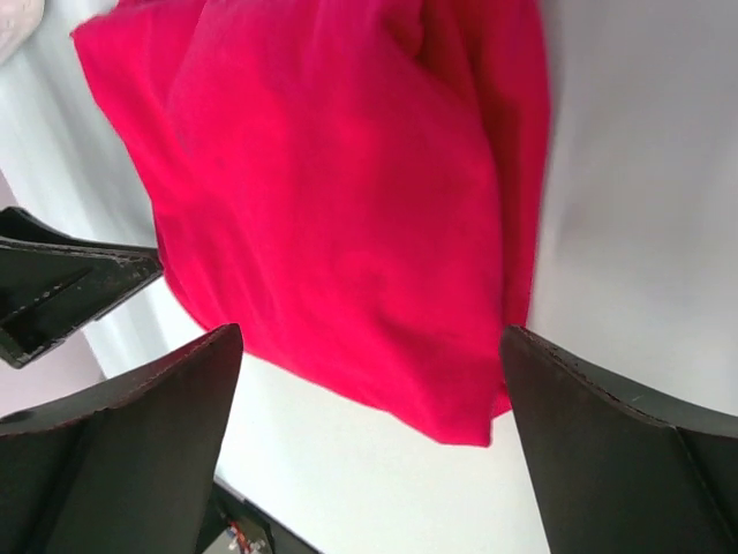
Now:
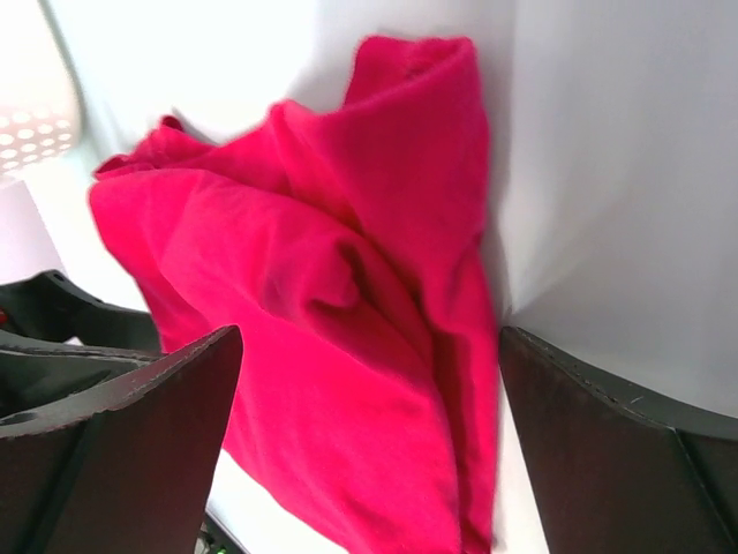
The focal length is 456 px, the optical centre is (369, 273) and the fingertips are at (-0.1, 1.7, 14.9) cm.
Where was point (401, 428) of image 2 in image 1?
[454, 212]
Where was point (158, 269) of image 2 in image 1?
[159, 120]
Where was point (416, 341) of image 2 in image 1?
[474, 106]
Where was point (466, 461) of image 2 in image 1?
[507, 267]
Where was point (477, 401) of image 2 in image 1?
[522, 191]
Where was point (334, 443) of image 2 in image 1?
[371, 263]
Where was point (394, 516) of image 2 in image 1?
[435, 326]
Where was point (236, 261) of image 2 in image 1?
[269, 51]
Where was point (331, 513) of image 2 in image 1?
[361, 349]
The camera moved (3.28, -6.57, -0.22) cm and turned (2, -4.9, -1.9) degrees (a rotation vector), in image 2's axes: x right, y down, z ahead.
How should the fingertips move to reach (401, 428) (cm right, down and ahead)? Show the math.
Same point in image 1: (454, 212)
Lens distortion: small
Without the rotation = (454, 212) rotated by (-2, 4.9, 1.9) degrees = (496, 231)
Shift in y = 231 - 428 = -197 px
Pixels from centre = 231 - 273 = -42 px
Depth = (focal length * move down - pixels from centre * move ahead) / shift = (456 * (-6.57) - (-42) * (-0.22)) / (-197) = (-2995.92 - 9.24) / (-197) = -3005.16 / (-197) = 15.3 cm
Right of the camera = (x - centre x) * depth / focal length = (401 - 369) * 15.3 / 456 = 1.1 cm
Down from the camera = (y - centre y) * depth / focal length = (428 - 273) * 15.3 / 456 = 5.2 cm
Offset = (right, down, depth) - fingertips = (1.1, 5.2, 15.3) - (-0.1, 1.7, 14.9) = (1.2, 3.5, 0.4) cm
Between the fingers? no
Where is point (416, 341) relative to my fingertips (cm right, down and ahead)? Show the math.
Same point in image 1: (474, 106)
Lens distortion: small
Without the rotation = (474, 106) rotated by (-2, 4.9, 1.9) degrees = (520, 124)
Shift in y = 124 - 341 = -217 px
Pixels from centre = 124 - 273 = -149 px
Depth = (focal length * move down - pixels from centre * move ahead) / shift = (456 * (-6.57) - (-149) * (-0.22)) / (-217) = (-2995.92 - 32.78) / (-217) = -3028.7 / (-217) = 14.0 cm
Right of the camera = (x - centre x) * depth / focal length = (416 - 369) * 14.0 / 456 = 1.4 cm
Down from the camera = (y - centre y) * depth / focal length = (341 - 273) * 14.0 / 456 = 2.1 cm
Offset = (right, down, depth) - fingertips = (1.4, 2.1, 14.0) - (-0.1, 1.7, 14.9) = (1.5, 0.4, -0.9) cm
Between the fingers? yes
